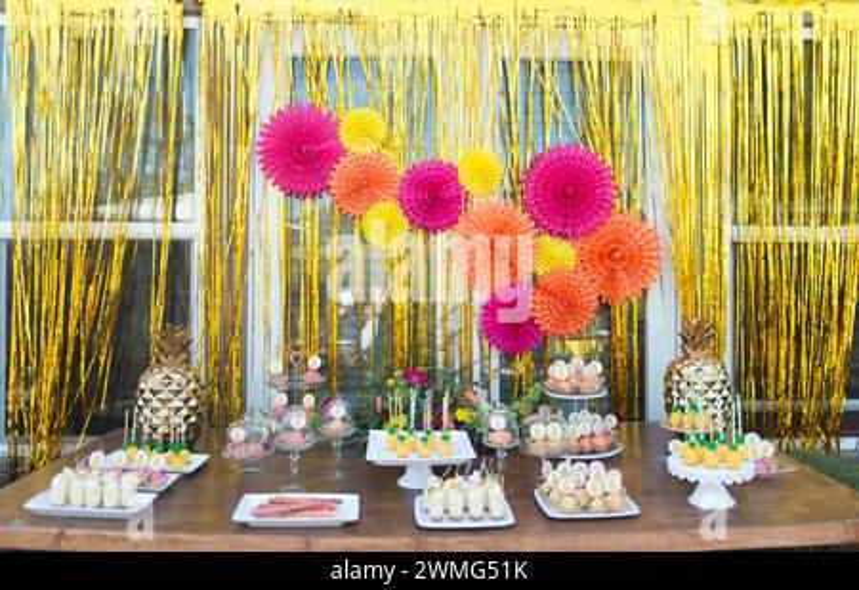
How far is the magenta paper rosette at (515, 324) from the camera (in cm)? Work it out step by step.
Edges: (502, 288), (517, 354)
Real span ≈ 18.4 cm
Apparent span = sqrt((517 - 502)^2 + (354 - 288)^2) = 68 px
Focal length ≈ 800 px
Distance = focal length * real span / apparent span = 800 * 18.4 / 68 = 216.5 cm
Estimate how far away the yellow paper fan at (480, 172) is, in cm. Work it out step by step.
Edges: (480, 147), (480, 197)
Real span ≈ 13.4 cm
Apparent span = 197 - 147 = 50 px
Distance = focal length * real span / apparent span = 800 * 13.4 / 50 = 214.4 cm
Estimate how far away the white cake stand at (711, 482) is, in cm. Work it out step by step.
Edges: (666, 466), (756, 474)
Real span ≈ 18.8 cm
Apparent span = sqrt((756 - 666)^2 + (474 - 466)^2) = 90 px
Distance = focal length * real span / apparent span = 800 * 18.8 / 90 = 167.1 cm
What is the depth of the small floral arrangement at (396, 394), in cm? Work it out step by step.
Edges: (353, 413), (481, 425)
Real span ≈ 35.8 cm
Apparent span = sqrt((481 - 353)^2 + (425 - 413)^2) = 129 px
Distance = focal length * real span / apparent span = 800 * 35.8 / 129 = 222.0 cm
